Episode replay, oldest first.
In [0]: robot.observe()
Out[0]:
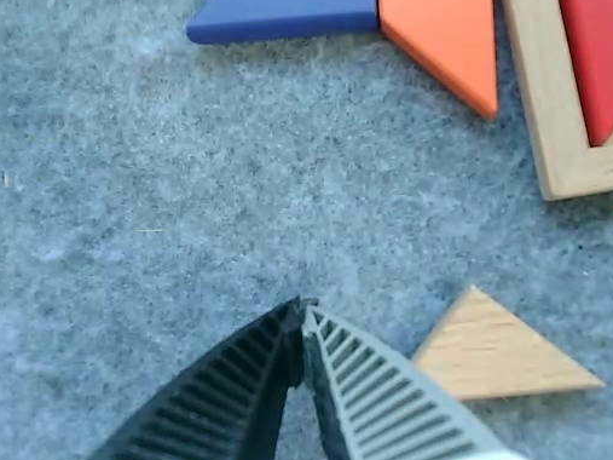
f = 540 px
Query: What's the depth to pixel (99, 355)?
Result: Estimated at 13.6cm.
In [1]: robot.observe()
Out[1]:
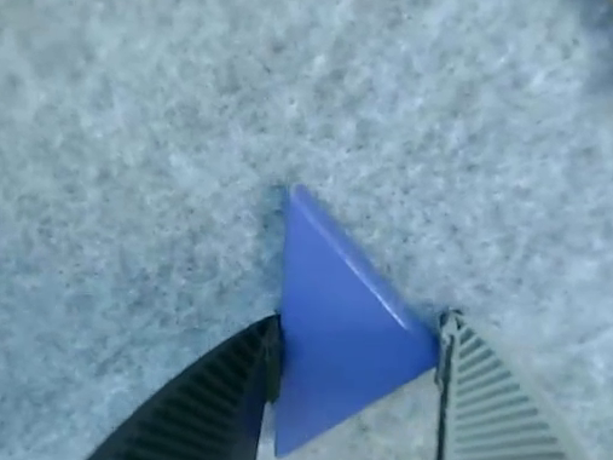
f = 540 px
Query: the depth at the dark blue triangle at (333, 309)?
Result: The camera is 11.0cm from the dark blue triangle at (333, 309).
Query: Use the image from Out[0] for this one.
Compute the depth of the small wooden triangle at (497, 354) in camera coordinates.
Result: 11.4cm.
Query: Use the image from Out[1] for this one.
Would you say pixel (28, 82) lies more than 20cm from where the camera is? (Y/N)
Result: N
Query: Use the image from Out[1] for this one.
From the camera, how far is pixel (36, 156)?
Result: Estimated at 10.5cm.
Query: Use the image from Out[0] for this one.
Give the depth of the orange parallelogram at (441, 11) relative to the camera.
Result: Estimated at 11.9cm.
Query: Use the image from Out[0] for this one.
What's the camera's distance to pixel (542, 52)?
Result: Approximately 11.5cm.
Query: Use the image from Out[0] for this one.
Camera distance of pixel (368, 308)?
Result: 12.6cm from the camera.
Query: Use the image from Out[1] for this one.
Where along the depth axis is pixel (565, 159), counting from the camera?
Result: I'd say 10.0cm.
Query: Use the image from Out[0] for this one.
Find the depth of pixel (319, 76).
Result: It's 13.1cm away.
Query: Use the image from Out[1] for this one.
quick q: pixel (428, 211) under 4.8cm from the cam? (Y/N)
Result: N
